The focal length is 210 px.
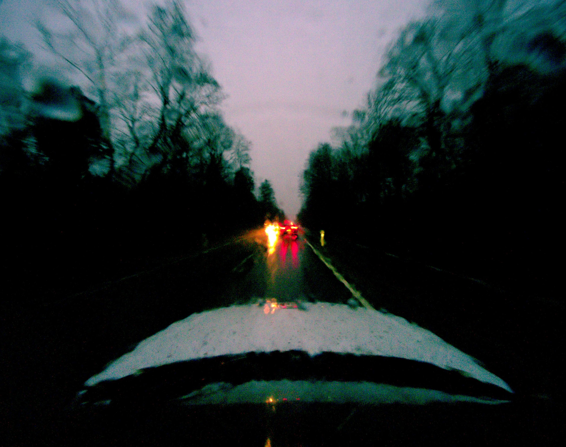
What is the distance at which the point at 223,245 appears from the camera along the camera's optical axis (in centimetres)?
1724

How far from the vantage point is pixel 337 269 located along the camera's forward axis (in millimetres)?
6715

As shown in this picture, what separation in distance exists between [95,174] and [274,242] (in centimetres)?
1686

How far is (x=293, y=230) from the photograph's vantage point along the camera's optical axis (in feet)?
68.9

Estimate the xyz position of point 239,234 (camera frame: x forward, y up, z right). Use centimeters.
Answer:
(4137, -243, -929)

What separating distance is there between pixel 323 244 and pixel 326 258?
643 cm

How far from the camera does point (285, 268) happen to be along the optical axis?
724 cm

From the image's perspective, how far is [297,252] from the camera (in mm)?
20811

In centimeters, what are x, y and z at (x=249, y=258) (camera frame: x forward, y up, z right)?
(960, -161, -172)

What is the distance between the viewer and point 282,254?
20.8 meters

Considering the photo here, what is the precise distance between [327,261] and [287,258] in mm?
12778

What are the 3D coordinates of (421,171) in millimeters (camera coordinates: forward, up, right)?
(15149, 3582, 9658)

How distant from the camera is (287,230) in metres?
21.0

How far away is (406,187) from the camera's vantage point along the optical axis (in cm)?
1632

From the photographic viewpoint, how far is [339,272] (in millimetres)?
6507
